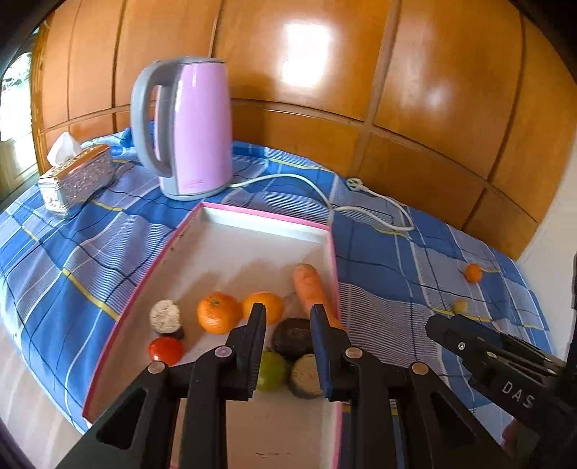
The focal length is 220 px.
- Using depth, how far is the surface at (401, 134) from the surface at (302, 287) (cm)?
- I get 43.4 centimeters.
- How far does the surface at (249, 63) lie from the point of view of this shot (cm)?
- I'd say 36.2 centimeters.
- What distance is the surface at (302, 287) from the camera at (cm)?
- About 21.8 centimeters.
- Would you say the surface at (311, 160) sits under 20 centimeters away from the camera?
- no
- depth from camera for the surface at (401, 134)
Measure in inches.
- Its depth is about 16.0 inches.
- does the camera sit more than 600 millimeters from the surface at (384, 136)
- no
